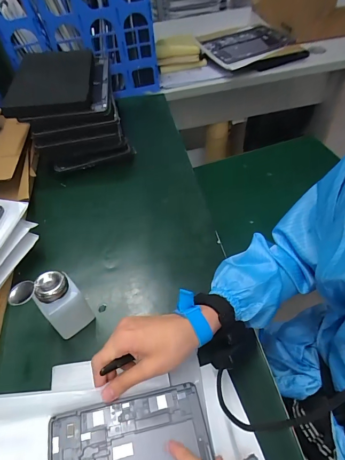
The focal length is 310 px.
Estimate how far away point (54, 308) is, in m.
0.38
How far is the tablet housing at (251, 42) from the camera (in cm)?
93.9
